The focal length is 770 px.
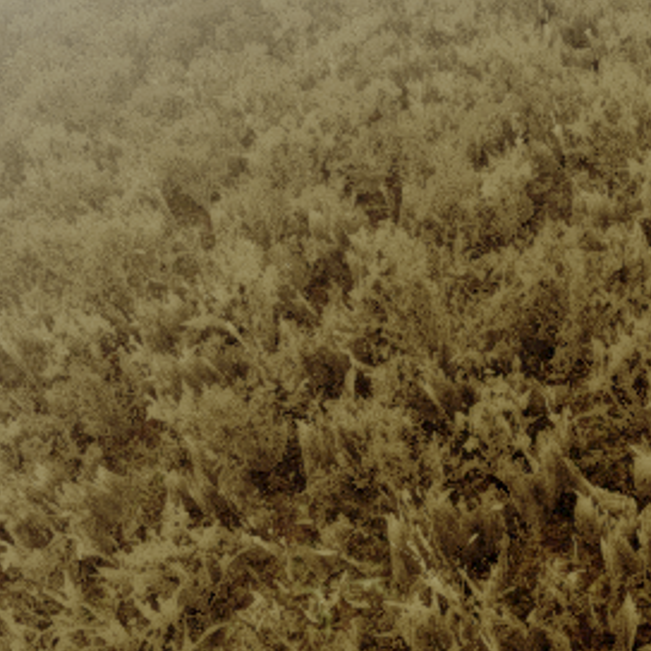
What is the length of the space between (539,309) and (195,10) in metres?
6.91

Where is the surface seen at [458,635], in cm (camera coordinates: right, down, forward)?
(50, 107, 298)

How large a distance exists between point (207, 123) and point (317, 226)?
237cm

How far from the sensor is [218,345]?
180 inches

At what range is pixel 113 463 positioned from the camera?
14.5 ft

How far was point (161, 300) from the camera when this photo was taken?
516 cm

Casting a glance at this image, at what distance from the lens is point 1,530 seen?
13.6 ft

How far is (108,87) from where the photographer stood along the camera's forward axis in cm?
842

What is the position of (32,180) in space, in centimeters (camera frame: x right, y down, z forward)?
(-241, -127, 682)

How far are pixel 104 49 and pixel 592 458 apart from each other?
24.4ft

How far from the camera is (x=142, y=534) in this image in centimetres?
408

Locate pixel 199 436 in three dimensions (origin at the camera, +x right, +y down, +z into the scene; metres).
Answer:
(-0.54, 0.47, 3.83)

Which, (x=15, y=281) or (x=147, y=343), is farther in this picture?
(x=15, y=281)

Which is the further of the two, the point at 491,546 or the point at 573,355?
the point at 573,355

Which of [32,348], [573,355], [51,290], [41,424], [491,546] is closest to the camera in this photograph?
[491,546]

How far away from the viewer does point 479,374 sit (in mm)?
3700

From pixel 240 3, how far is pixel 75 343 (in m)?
5.56

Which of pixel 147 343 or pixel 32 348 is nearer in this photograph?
pixel 147 343

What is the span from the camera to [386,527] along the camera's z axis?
11.1ft

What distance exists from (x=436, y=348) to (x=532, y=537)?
1.06m

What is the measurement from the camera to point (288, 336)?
4.19 m

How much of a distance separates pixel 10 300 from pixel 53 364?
54cm

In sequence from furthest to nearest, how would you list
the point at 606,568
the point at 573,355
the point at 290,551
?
1. the point at 573,355
2. the point at 290,551
3. the point at 606,568
